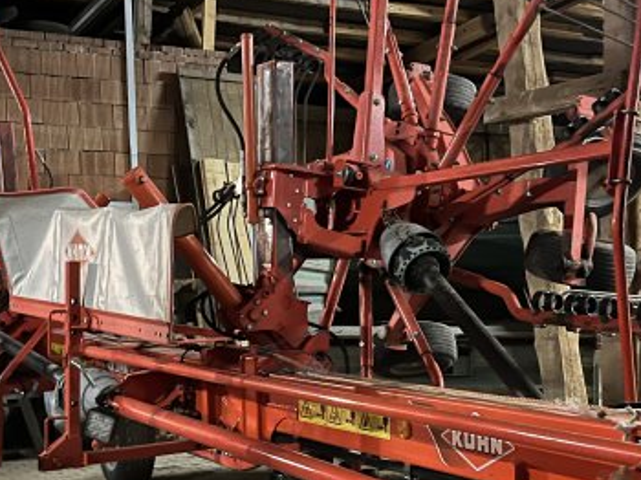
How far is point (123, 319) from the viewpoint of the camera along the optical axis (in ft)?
11.5

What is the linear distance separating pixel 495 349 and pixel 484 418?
1.41 meters

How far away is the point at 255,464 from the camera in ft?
9.33

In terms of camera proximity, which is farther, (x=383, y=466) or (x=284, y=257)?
(x=383, y=466)

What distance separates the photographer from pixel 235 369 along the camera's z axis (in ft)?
10.5

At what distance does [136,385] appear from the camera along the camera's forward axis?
11.5 ft

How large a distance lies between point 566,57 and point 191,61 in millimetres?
5329

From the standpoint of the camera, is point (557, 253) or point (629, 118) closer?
point (629, 118)

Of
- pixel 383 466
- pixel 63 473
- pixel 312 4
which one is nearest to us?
pixel 383 466

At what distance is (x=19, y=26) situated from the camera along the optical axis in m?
9.25

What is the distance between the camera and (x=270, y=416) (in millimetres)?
2873

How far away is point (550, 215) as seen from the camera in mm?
4253

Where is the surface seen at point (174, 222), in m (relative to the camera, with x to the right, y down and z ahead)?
(-0.47, -0.05, 3.25)

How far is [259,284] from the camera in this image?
374 cm

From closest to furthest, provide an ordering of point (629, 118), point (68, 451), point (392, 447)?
point (392, 447)
point (629, 118)
point (68, 451)

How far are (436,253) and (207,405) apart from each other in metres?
0.92

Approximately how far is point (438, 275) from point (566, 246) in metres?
0.57

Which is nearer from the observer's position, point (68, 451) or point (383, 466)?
point (68, 451)

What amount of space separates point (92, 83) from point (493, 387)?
3.99 meters

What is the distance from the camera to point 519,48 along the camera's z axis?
14.3 feet

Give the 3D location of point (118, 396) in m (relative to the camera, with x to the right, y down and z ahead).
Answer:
(-0.71, 0.55, 3.47)

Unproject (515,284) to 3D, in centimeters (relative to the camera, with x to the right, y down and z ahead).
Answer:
(162, 38, 815)

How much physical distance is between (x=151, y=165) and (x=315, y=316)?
1995mm
